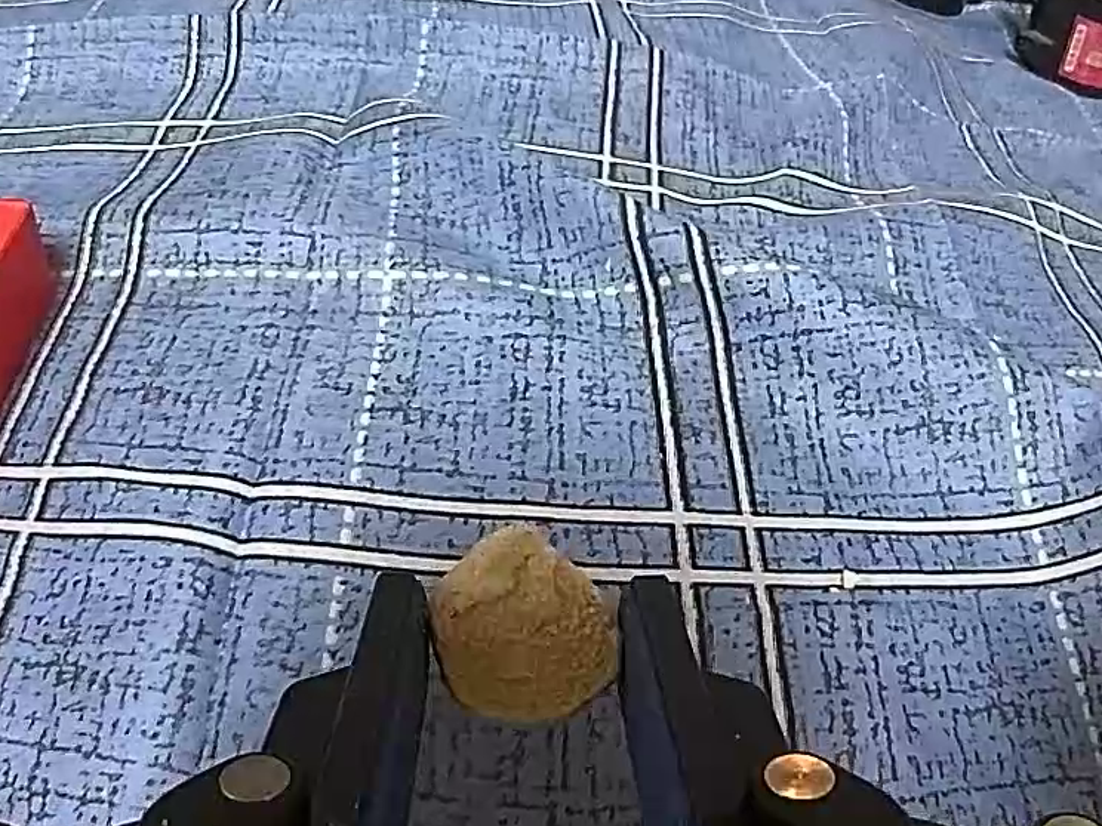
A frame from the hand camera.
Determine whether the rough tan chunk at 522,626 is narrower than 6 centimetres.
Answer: yes
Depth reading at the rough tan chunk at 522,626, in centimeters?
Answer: 11.0 centimetres
